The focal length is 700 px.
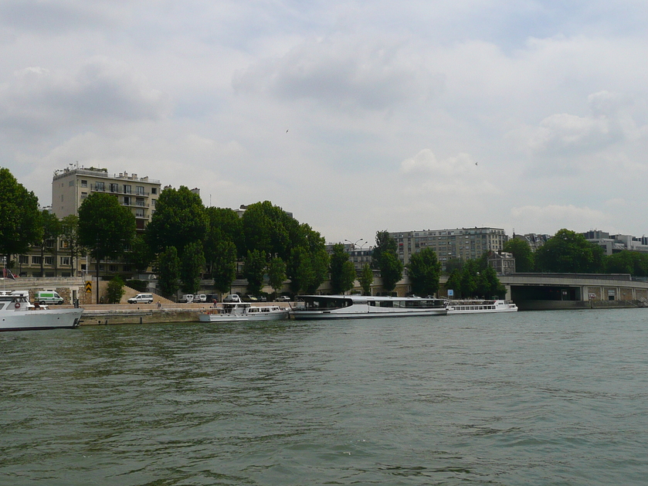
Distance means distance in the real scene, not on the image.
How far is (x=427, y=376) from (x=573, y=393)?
5.14 metres

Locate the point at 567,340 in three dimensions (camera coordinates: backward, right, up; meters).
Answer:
(-41.30, 14.09, -5.65)

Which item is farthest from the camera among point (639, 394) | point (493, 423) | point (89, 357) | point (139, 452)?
point (89, 357)

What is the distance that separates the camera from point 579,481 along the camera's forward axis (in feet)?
37.8

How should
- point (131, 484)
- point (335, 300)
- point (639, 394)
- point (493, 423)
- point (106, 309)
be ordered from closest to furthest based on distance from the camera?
point (131, 484) < point (493, 423) < point (639, 394) < point (106, 309) < point (335, 300)

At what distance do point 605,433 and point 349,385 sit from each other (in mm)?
8496

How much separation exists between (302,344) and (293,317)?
38.1 meters

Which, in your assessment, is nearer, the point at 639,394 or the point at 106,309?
the point at 639,394

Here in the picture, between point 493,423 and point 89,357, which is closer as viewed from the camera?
point 493,423

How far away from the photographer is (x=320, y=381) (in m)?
22.6

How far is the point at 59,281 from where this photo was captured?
72.7 metres

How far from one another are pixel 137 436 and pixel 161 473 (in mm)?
2840

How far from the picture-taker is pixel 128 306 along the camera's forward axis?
222 ft

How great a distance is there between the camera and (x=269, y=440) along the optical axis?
1401 centimetres

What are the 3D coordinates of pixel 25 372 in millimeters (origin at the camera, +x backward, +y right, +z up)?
(-24259, -10590, -4614)

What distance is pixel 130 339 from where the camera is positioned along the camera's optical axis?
1645 inches

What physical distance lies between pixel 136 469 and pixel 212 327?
150 feet

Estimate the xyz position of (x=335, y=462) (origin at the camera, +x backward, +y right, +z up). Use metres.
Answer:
(-12.42, 0.20, -3.90)

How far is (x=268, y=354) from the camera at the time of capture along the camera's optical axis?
32181 mm

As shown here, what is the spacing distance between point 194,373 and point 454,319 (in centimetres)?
5621

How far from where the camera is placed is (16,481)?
36.3 ft

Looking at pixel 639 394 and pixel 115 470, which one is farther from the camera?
pixel 639 394

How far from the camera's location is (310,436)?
568 inches
